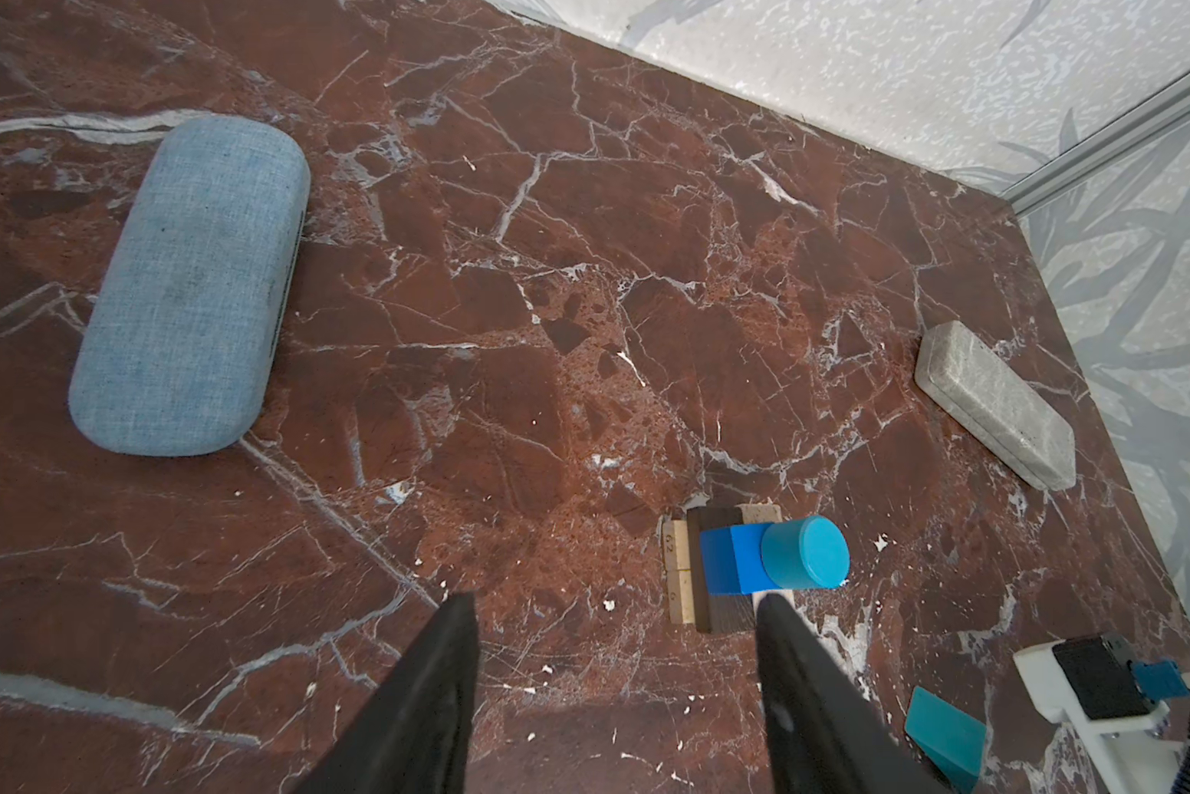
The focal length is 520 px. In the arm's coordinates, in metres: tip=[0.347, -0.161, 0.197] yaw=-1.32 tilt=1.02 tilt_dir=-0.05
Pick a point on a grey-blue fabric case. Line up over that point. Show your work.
Grey-blue fabric case: at (174, 360)
Where the gripper would land: (445, 631)
Error right in the image ≈ -0.125 m
Error up in the image ≈ 0.091 m
Image right, in the arm's axes = (cos(yaw), sin(yaw)) = (cos(-1.32), sin(-1.32)) = (0.248, -0.969)
Image up, in the arm's axes = (-sin(yaw), cos(yaw)) = (0.969, 0.248)
Move = error right × image right + error up × image up = -0.125 × (0.248, -0.969) + 0.091 × (0.969, 0.248) = (0.057, 0.144) m
Target = tip + move = (0.347, -0.161) + (0.057, 0.144) = (0.404, -0.017) m
Distance to move = √(0.057² + 0.144²) = 0.155 m
Lined up to begin with (within 0.02 m)? 0.155 ≥ 0.02, so no
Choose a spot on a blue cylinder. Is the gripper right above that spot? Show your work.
Blue cylinder: at (803, 546)
Where the gripper would land: (445, 631)
Error right in the image ≈ 0.140 m
Error up in the image ≈ 0.030 m
Image right, in the arm's axes = (cos(yaw), sin(yaw)) = (cos(-1.32), sin(-1.32)) = (0.248, -0.969)
Image up, in the arm's axes = (-sin(yaw), cos(yaw)) = (0.969, 0.248)
Move = error right × image right + error up × image up = 0.140 × (0.248, -0.969) + 0.030 × (0.969, 0.248) = (0.064, -0.128) m
Target = tip + move = (0.347, -0.161) + (0.064, -0.128) = (0.411, -0.289) m
Distance to move = √(0.064² + (-0.128)²) = 0.143 m
Lined up (within 0.02 m)? 0.143 ≥ 0.02, so no
